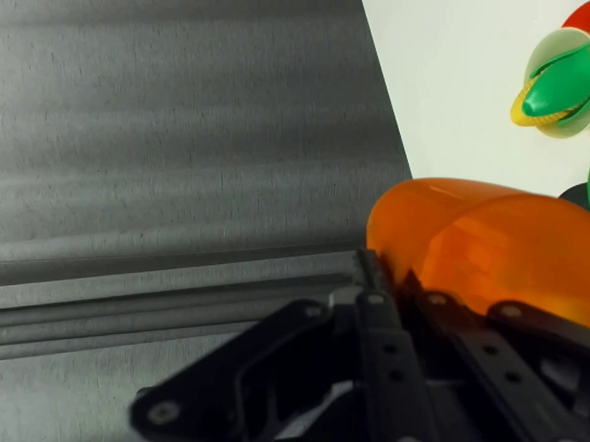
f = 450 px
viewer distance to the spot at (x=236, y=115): 49.5 in
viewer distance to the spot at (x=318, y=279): 42.3 in
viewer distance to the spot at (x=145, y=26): 53.0 in
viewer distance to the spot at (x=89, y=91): 49.4 in
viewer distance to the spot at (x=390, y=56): 29.6 in
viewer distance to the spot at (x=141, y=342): 38.8 in
